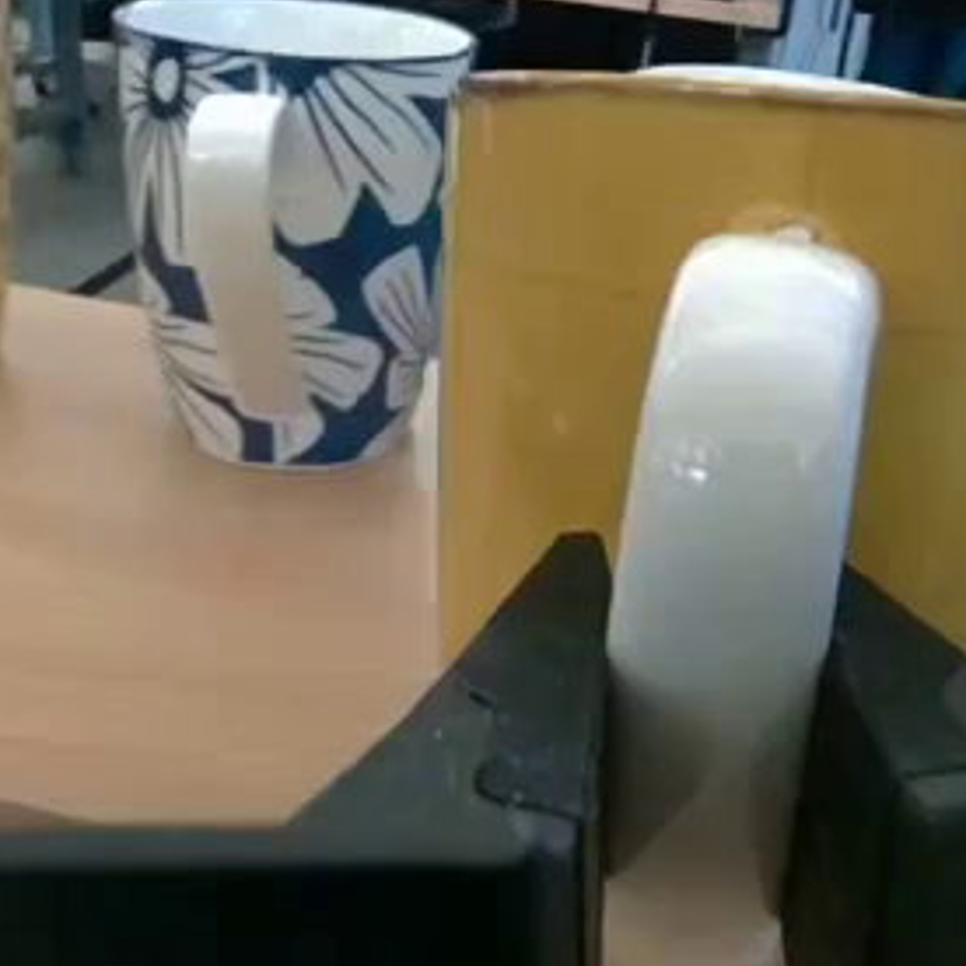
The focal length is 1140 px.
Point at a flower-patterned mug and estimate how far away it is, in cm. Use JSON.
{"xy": [285, 92], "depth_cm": 23.3}
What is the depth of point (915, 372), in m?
0.106
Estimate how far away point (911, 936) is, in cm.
6.3
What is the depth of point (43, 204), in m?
3.277
